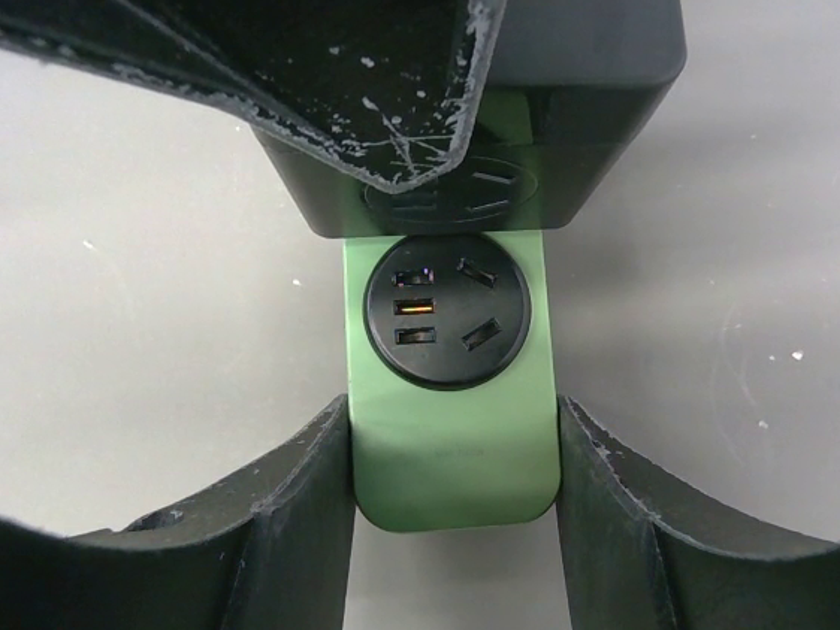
<question>Hey, if the robot just pushed the gripper straight forward, would it end up within 0.01 m of the black plug? (yes/no)</question>
<answer>No.</answer>
<question>Looking through the camera, how would the black plug @ (447, 297) have to move, left/right, up/down and forward/back, to end up at the green socket strip @ (443, 459)? (in m)</question>
<answer>left by 0.001, down by 0.034 and back by 0.002</answer>
